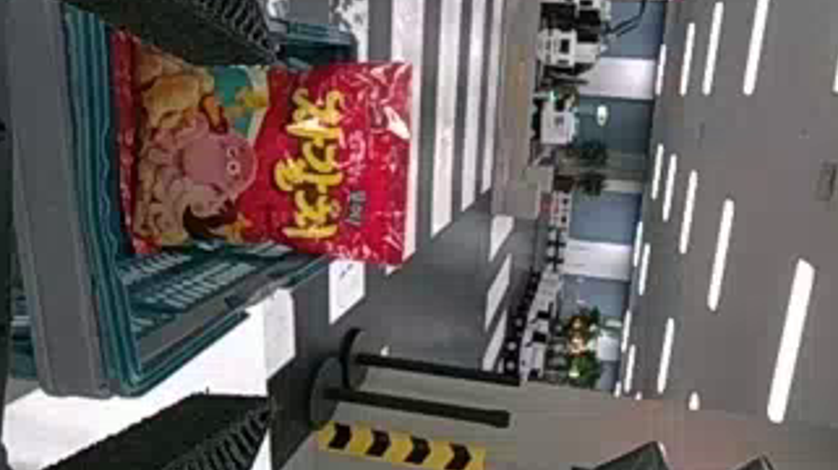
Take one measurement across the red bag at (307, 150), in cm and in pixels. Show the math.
Actual size ≈ 22.8 cm
Edges: (122, 143), (408, 155)
Size in the image = √((408 − 122)² + (155 − 143)²) = 286 px
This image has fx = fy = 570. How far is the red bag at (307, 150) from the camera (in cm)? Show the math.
Depth = focal length × actual size ÷ size in the image = 570 × 22.8 ÷ 286 = 45.4 cm
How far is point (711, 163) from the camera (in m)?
7.354
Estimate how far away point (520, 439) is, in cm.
268.6
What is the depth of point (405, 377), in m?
3.236
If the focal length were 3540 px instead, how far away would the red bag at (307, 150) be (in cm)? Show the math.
Depth = focal length × actual size ÷ size in the image = 3540 × 22.8 ÷ 286 = 282.2 cm
